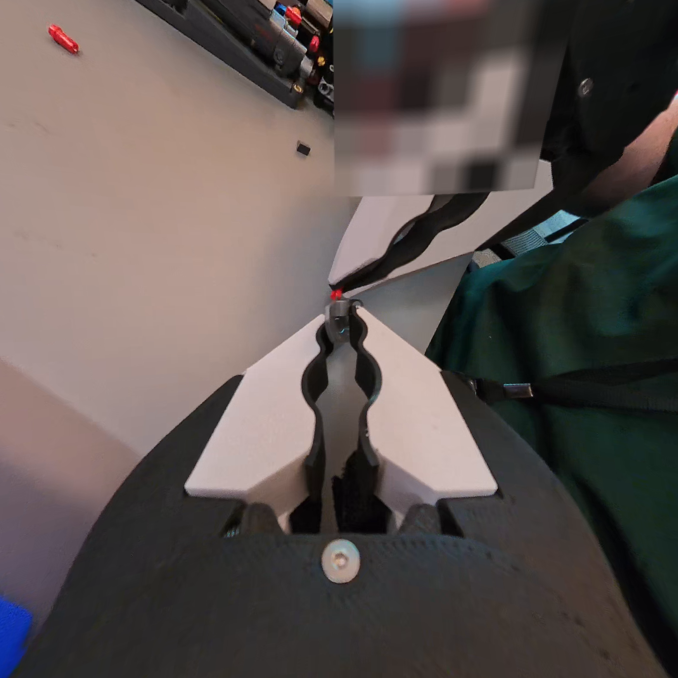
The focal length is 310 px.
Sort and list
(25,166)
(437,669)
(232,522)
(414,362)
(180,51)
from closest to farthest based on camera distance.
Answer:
(437,669) < (232,522) < (414,362) < (25,166) < (180,51)

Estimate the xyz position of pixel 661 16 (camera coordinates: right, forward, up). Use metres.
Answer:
(0.106, 0.103, 0.106)

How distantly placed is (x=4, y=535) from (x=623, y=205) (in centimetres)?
39.9

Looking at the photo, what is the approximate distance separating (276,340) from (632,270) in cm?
22.7

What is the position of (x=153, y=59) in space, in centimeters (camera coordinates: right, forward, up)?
(-10.1, 17.5, 15.3)

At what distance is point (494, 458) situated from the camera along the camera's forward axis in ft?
0.224

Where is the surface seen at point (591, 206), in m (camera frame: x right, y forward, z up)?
(0.256, 0.315, 0.133)

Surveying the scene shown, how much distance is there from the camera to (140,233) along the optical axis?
14.6cm

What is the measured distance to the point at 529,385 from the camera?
193mm

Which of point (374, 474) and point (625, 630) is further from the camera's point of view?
point (374, 474)

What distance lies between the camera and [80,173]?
140 mm

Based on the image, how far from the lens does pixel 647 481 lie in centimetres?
15.1

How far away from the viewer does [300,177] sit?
0.677 ft

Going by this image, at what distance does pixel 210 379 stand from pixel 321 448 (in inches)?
3.48

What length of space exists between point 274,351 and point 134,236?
0.097m

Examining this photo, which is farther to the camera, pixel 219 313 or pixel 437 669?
pixel 219 313

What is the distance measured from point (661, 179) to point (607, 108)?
26.6 centimetres

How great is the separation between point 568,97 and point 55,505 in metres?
0.230

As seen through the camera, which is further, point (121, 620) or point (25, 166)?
point (25, 166)

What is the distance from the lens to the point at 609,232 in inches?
8.90

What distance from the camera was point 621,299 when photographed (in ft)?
0.630

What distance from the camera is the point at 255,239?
0.578ft

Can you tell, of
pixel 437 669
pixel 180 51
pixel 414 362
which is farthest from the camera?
pixel 180 51
